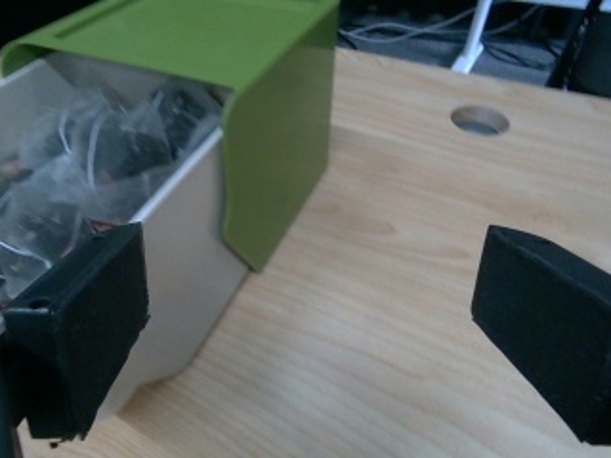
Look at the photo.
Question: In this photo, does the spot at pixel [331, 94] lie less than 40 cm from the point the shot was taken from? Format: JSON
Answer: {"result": true}

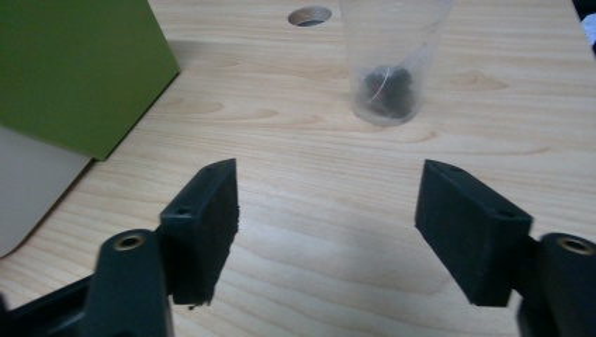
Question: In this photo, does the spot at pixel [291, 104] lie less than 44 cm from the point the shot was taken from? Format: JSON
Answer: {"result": true}

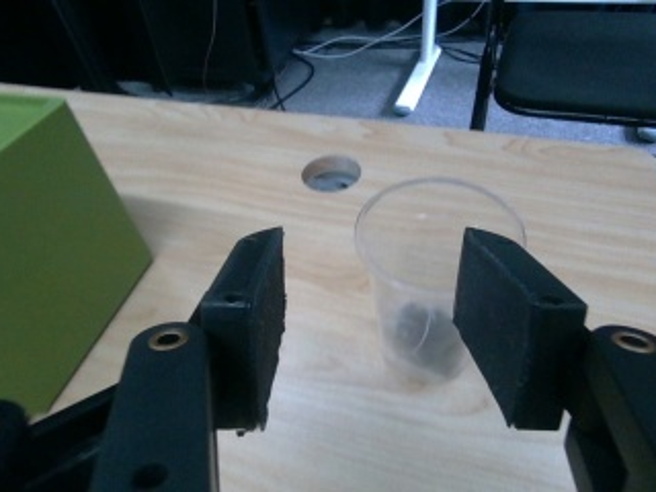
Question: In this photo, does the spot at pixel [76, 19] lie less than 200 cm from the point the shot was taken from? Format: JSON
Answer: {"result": true}

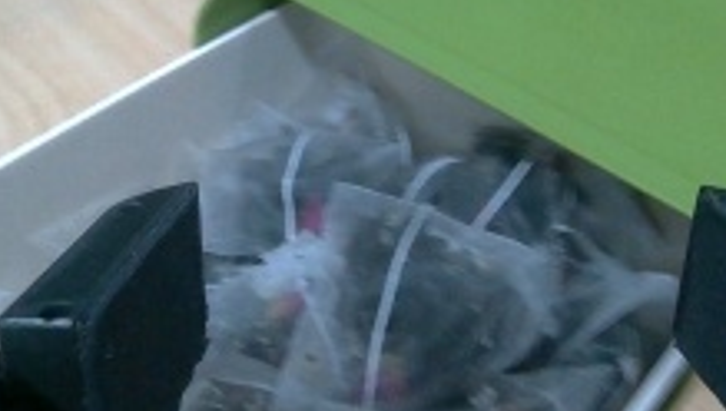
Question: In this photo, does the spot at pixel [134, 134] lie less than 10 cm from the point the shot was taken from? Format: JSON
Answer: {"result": false}

